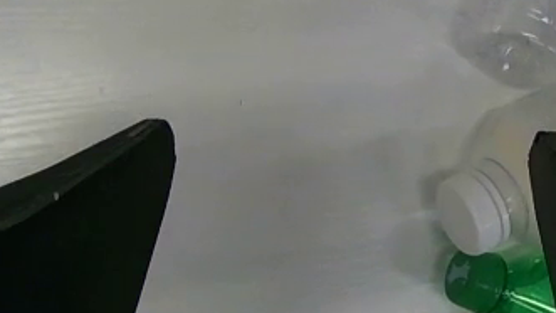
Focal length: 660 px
If the gripper moved sideways into the green cap at (484, 283), which side of the gripper, left or right, would lead into the contact, as the camera sees it? Return JSON. Answer: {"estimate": "right"}
Annotating this image, I draw a line starting at the green cap at (484, 283) and ending at the gripper. Does it head right or left? Return JSON. Answer: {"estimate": "left"}
